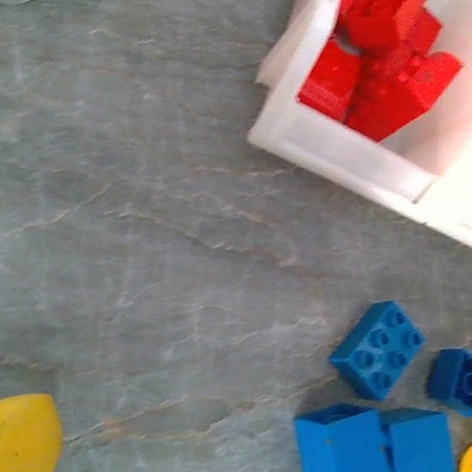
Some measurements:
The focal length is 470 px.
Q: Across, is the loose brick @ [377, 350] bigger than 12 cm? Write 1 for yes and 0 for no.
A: 0
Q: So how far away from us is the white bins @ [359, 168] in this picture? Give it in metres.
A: 0.26 m
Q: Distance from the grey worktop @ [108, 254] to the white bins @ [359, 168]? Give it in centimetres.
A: 14 cm
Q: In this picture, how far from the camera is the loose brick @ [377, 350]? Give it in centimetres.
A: 26 cm
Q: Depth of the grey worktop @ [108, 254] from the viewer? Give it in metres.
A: 0.23 m
